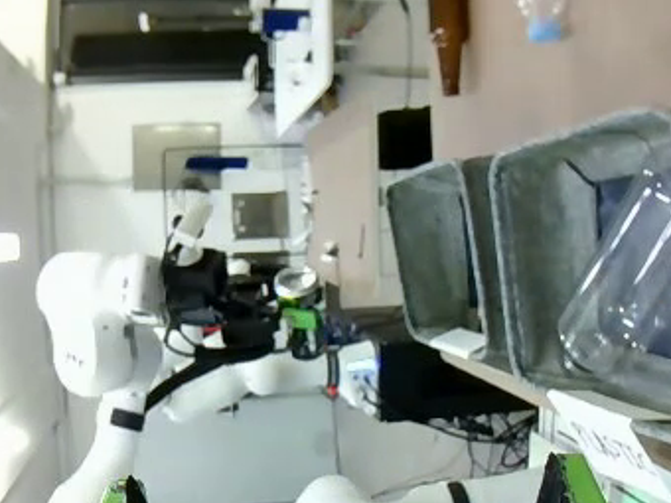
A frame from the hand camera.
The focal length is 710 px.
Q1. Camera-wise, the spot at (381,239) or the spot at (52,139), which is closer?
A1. The spot at (381,239)

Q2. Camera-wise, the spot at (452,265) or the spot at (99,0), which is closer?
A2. The spot at (452,265)

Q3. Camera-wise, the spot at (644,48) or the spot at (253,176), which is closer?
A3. The spot at (644,48)

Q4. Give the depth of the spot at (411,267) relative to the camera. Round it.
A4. 100 centimetres

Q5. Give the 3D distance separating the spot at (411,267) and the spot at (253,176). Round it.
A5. 513 centimetres

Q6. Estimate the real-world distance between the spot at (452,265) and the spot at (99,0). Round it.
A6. 576 centimetres

